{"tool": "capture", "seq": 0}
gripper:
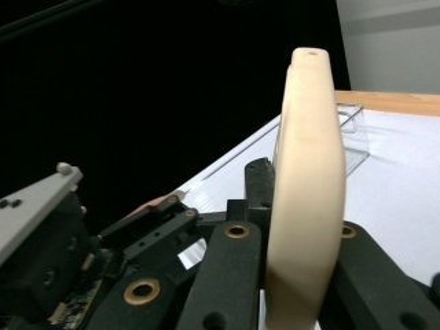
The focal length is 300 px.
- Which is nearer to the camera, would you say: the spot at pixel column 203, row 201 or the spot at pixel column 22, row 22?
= spot at pixel column 203, row 201
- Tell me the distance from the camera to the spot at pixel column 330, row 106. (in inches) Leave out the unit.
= 2.8
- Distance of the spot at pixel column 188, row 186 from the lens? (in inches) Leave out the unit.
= 20.3
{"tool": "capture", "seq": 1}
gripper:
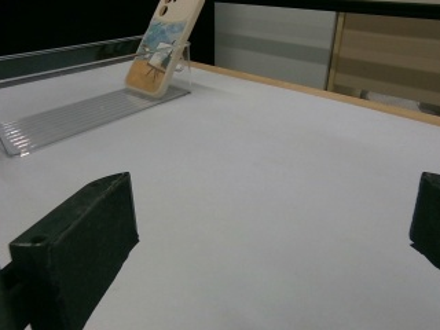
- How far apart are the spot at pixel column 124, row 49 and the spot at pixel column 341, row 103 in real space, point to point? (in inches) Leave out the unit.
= 12.8
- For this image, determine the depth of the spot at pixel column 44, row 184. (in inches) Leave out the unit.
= 10.7
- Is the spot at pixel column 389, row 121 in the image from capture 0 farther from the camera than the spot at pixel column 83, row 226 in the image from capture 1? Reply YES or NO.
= YES
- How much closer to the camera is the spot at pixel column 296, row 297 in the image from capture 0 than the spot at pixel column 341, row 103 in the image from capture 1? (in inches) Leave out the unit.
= 13.8
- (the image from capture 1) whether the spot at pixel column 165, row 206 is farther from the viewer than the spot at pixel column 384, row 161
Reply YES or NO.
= NO
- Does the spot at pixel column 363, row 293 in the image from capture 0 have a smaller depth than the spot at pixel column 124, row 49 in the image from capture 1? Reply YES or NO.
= YES
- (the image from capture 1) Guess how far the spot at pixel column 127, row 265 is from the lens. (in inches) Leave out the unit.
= 7.6
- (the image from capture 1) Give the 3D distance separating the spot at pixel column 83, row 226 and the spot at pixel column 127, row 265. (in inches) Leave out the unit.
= 5.4
